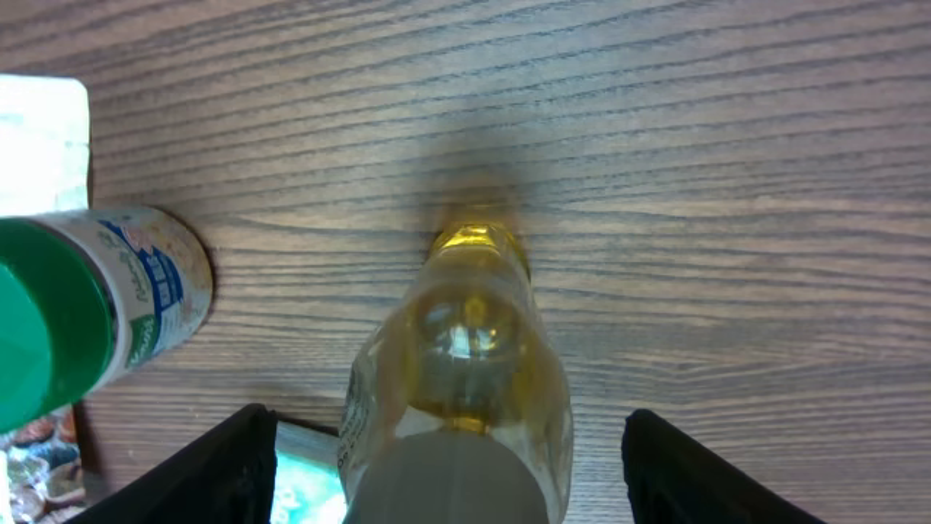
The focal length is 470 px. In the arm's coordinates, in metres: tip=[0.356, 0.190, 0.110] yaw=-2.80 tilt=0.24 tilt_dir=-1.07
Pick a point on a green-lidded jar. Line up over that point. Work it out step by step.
Green-lidded jar: at (105, 270)
Going straight down, the gripper lands at: (473, 288)
Error right in the picture ≈ -0.122 m
Error up in the picture ≈ 0.018 m
Picture right, in the arm's axes = (cos(yaw), sin(yaw)) = (cos(-2.80), sin(-2.80)) = (-0.942, -0.335)
Picture up, in the arm's axes = (-sin(yaw), cos(yaw)) = (0.335, -0.942)
Move = error right * picture right + error up * picture up = -0.122 * (-0.942, -0.335) + 0.018 * (0.335, -0.942) = (0.121, 0.024) m
Target = tip + move = (0.356, 0.190) + (0.121, 0.024) = (0.477, 0.214) m
Length of the move = sqrt(0.121^2 + 0.024^2) = 0.123 m
Lined up already (within 0.02 m)? 0.123 >= 0.02, so no
